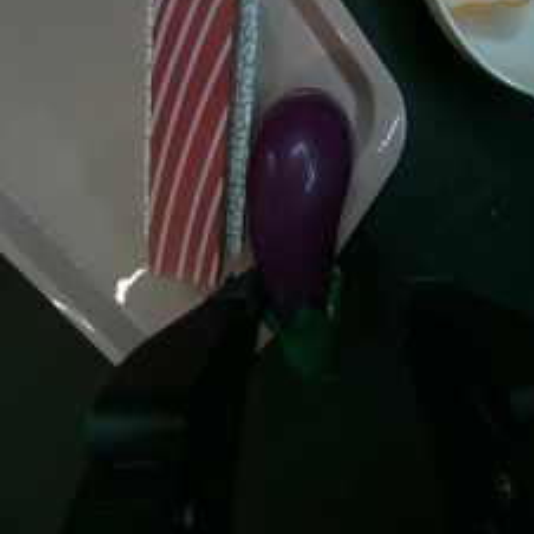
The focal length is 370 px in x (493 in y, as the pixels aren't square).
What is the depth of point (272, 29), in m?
0.151
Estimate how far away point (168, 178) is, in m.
0.125
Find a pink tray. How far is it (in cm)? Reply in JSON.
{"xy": [98, 218], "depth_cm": 16.9}
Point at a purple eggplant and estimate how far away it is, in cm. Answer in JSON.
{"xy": [303, 176], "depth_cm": 12.2}
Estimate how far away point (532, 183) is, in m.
0.162
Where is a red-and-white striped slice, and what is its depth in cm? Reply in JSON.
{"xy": [197, 119], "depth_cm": 12.1}
